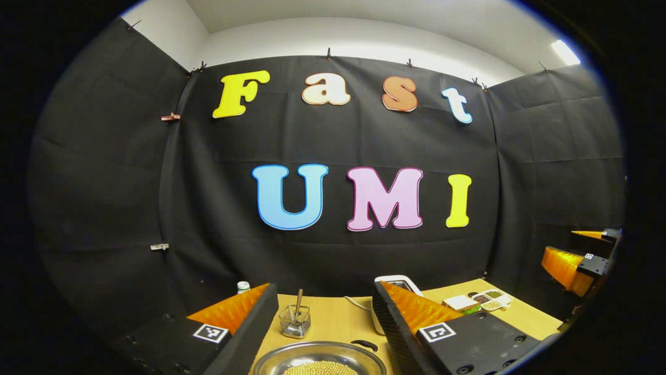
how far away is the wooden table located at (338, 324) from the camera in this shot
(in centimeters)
The estimated depth of the wooden table located at (338, 324) from the camera is 54.0 centimeters.
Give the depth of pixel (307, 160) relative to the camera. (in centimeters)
Looking through the camera, pixel (307, 160) is about 86.9 centimeters away.
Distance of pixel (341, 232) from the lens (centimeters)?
Pixel (341, 232) is at a depth of 87.3 centimeters.
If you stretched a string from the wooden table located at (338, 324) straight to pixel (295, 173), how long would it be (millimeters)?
In the real scene, the wooden table located at (338, 324) and pixel (295, 173) are separated by 699 millimeters, point to point.
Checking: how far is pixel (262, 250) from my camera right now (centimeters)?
Seen from the camera, pixel (262, 250) lies at a depth of 84.6 centimeters.
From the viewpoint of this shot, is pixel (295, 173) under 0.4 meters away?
No
